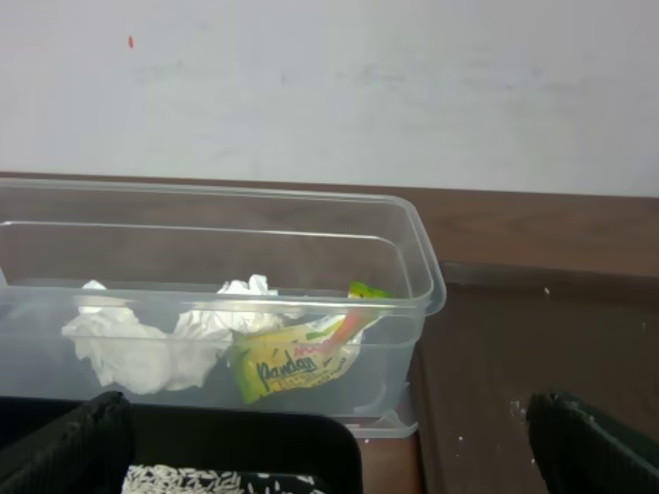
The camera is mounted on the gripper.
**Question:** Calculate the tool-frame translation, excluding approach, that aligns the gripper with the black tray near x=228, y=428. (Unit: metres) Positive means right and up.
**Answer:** -0.054, -0.123

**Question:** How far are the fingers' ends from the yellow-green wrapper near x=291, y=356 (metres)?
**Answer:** 0.158

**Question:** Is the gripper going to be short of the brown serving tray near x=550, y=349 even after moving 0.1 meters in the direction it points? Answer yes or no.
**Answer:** Yes.

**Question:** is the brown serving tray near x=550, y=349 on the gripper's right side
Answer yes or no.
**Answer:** Yes.

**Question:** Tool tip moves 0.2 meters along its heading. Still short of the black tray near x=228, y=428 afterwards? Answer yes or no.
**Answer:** No.

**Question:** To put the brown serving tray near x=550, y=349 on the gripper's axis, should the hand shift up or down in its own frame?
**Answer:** down

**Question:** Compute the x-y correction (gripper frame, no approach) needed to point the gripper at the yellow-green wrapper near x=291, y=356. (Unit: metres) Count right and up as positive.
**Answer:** -0.020, -0.089

